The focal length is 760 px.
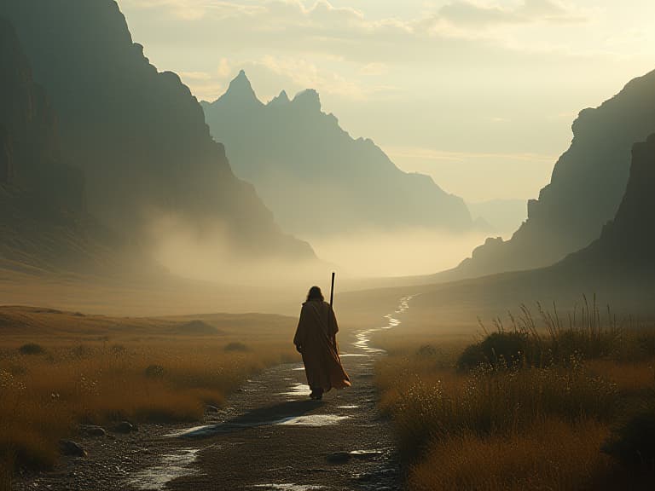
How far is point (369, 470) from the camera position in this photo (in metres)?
11.8

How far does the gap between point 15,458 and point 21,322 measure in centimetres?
6388

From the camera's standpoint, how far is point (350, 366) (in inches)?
1441

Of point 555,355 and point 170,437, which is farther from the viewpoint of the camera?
point 555,355

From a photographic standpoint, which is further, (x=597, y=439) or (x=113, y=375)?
(x=113, y=375)

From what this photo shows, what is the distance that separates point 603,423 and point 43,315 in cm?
7533

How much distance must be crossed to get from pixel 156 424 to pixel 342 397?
22.0 feet

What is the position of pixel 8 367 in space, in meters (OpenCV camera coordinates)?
(-10.75, 4.12, 25.49)

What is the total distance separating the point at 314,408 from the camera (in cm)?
1961

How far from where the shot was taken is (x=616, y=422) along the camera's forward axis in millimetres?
9444

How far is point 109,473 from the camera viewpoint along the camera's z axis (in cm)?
1204

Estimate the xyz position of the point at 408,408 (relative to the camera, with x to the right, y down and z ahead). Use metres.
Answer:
(1.44, 2.89, 13.54)

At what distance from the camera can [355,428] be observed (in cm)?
1619

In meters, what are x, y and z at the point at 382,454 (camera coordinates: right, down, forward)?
(0.94, 3.59, 13.08)

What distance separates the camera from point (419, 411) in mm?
13376

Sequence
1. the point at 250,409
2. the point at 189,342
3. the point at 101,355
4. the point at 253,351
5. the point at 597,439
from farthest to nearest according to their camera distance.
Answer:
the point at 189,342
the point at 253,351
the point at 101,355
the point at 250,409
the point at 597,439

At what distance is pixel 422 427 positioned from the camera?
12.6m

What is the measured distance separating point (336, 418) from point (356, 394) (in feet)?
18.9

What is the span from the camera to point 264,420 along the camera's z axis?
17.6 meters

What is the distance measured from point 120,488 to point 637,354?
15954mm

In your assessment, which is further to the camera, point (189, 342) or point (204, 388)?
point (189, 342)

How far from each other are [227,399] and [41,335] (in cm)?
4859

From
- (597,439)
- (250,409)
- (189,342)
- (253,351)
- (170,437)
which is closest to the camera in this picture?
(597,439)
